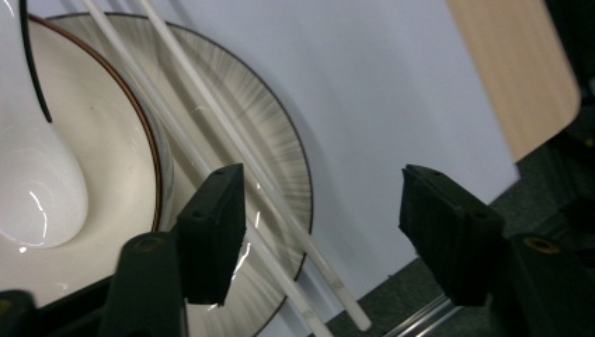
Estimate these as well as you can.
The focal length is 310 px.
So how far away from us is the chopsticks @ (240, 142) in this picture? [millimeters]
The camera is 158 mm from the chopsticks @ (240, 142).
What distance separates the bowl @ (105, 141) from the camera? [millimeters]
The camera is 146 mm from the bowl @ (105, 141).
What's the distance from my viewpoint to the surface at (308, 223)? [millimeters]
Depth: 161 mm.
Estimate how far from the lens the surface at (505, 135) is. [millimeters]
Looks like 237 mm.
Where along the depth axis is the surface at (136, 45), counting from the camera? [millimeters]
Roughly 142 mm.
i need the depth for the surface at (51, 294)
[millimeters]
It's 136 mm away.
